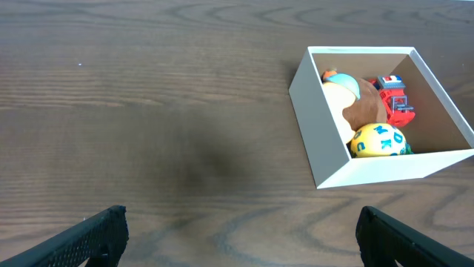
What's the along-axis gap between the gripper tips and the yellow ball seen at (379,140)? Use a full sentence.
The fingertips would draw even with the yellow ball seen at (379,140) after a forward move of 8.2in.
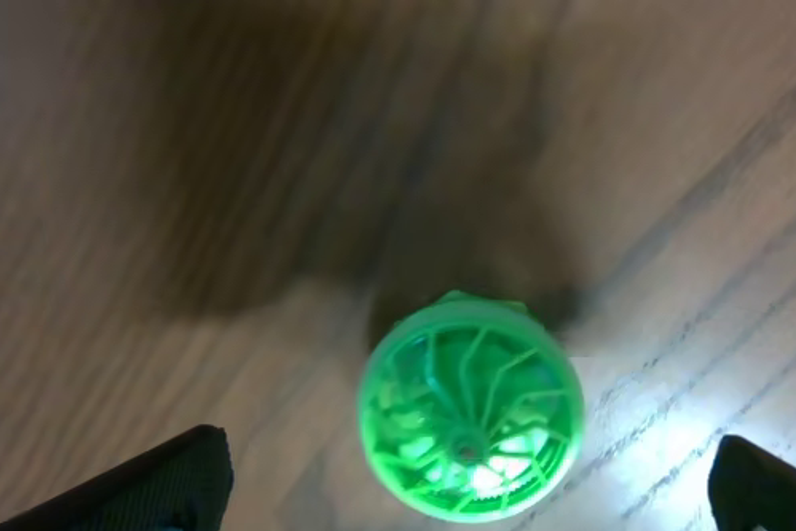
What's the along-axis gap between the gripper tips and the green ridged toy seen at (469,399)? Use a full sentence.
The fingertips would draw even with the green ridged toy seen at (469,399) after a forward move of 0.8in.
